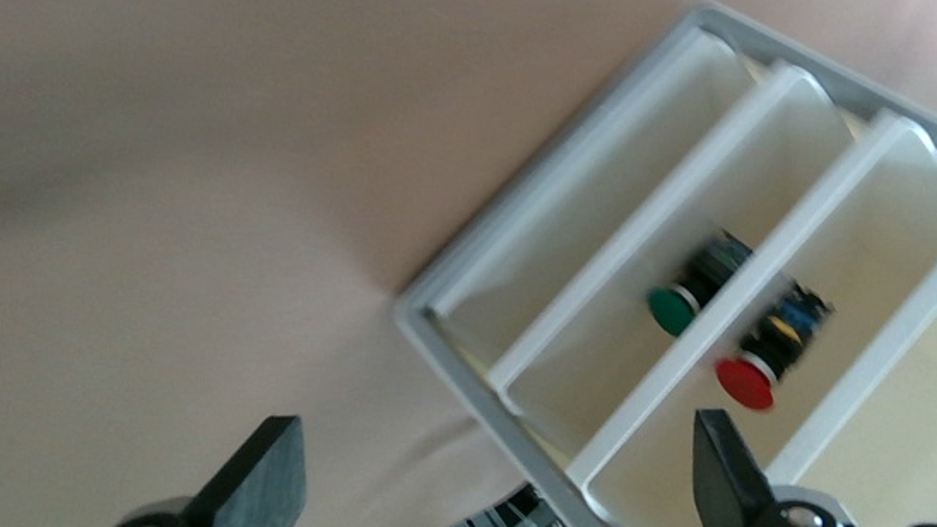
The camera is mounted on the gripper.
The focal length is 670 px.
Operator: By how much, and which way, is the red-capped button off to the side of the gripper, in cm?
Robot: Right: 12.0 centimetres
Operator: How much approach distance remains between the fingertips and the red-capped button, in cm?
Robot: 20.1 centimetres
